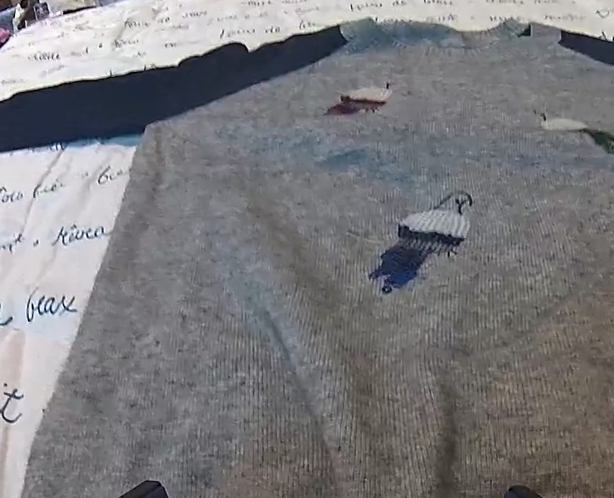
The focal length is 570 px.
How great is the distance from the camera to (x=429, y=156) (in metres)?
0.31

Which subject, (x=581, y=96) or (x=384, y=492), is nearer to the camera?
(x=384, y=492)

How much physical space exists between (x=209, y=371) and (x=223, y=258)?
0.07m

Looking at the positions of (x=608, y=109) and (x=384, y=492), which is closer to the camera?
(x=384, y=492)

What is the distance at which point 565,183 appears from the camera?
0.29 m

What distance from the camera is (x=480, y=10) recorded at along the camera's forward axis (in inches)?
22.17

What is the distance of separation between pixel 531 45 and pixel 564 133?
0.548 feet

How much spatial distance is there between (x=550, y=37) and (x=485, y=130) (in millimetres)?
212

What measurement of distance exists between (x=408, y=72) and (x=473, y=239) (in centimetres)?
21.1

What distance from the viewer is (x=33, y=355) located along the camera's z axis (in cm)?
25.4

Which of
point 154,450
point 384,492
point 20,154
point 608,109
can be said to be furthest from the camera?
point 20,154

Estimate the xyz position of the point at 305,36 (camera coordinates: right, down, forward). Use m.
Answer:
(-0.003, -0.201, 0.504)

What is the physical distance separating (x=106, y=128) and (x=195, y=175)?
0.461ft

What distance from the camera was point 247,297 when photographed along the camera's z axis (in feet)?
0.82

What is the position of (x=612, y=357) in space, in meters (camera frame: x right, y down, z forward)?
(0.118, 0.038, 0.192)

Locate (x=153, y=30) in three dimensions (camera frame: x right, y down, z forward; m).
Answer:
(-0.192, -0.282, 0.658)

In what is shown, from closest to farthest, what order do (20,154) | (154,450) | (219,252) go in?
1. (154,450)
2. (219,252)
3. (20,154)

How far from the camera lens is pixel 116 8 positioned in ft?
2.74

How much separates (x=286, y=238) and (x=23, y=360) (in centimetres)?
14.5

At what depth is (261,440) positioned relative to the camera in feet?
0.63

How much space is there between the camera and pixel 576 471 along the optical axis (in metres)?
0.16

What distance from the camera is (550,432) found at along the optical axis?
0.17m

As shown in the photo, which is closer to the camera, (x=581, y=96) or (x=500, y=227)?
(x=500, y=227)
